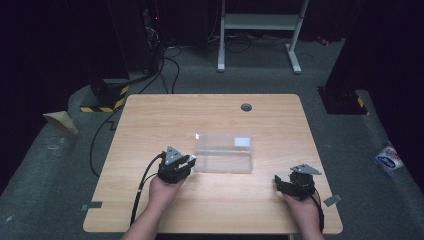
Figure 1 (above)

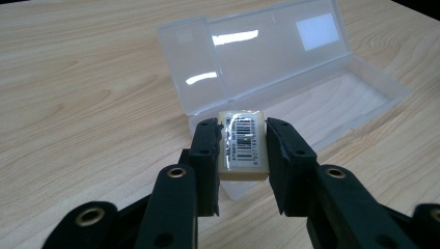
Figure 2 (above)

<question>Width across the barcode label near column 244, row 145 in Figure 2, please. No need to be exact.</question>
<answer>15 mm</answer>
